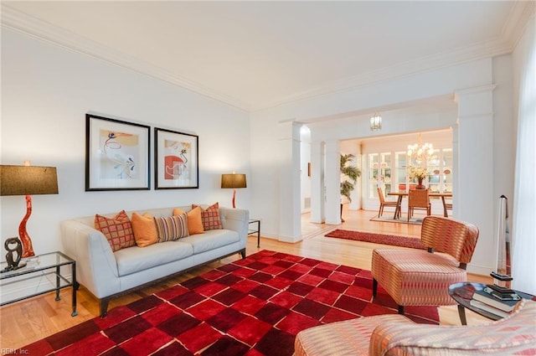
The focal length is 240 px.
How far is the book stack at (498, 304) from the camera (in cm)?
139.2
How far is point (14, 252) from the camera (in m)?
2.010
